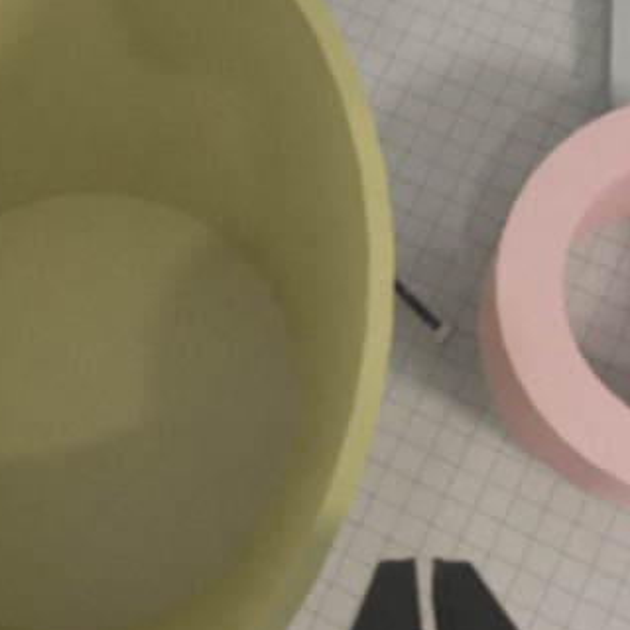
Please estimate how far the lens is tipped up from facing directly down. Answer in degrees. 14 deg
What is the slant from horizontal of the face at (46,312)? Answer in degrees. 0 deg
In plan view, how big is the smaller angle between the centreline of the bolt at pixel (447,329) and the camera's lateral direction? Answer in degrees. 47 deg
